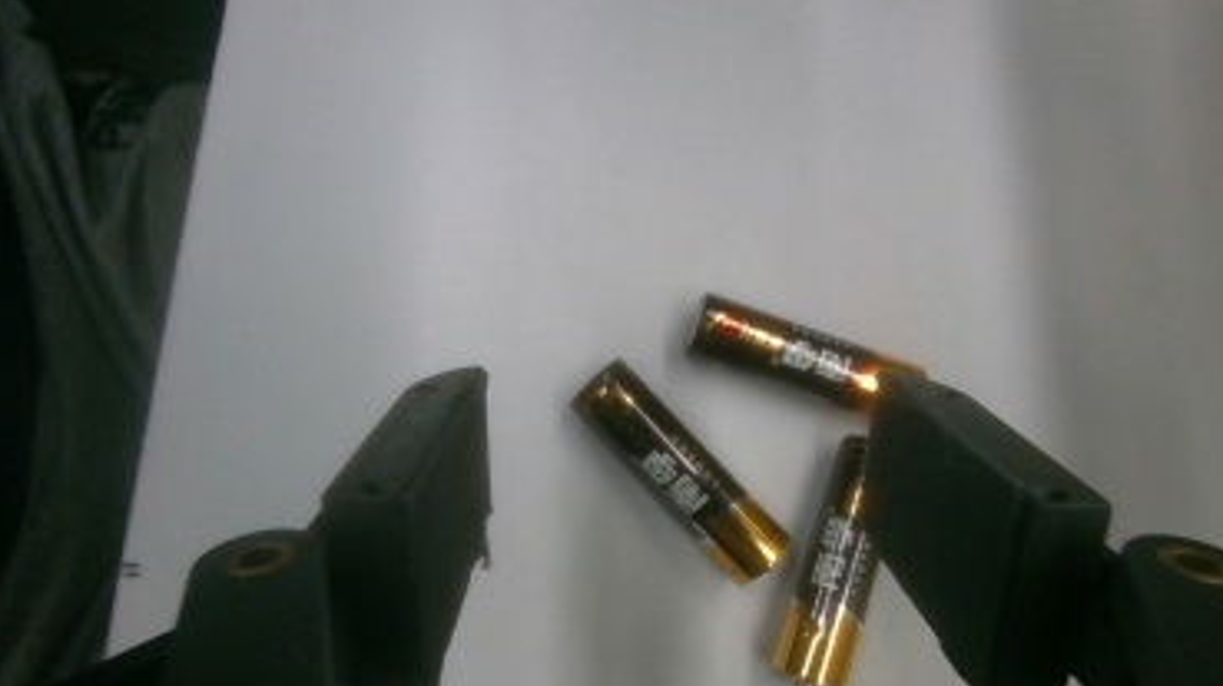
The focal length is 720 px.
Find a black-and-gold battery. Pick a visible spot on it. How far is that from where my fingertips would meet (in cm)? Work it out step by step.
Where the fingertips would meet: pixel (668, 413), depth ≈ 11.2 cm
Black-and-gold battery: pixel (820, 631), depth ≈ 13.2 cm
Forward = object depth - fingertip depth = 13.2 - 11.2 = 2.0 cm
Right of the fingertips ≈ 3.0 cm
Down from the fingertips ≈ 4.1 cm
Distance = √(forward² + right² + down²) = √(2.0² + 3.0² + 4.1²) = 5.5 cm
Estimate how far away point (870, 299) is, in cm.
16.2
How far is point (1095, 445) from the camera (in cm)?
16.1
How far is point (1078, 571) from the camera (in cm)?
6.9
